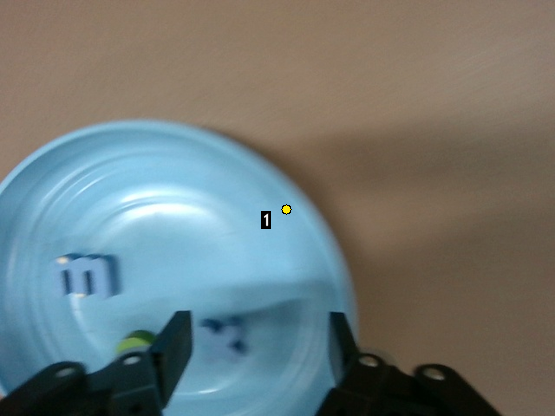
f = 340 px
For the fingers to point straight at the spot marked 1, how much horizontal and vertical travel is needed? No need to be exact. Right by 13 millimetres, up by 64 millimetres
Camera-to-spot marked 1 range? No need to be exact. About 160 millimetres
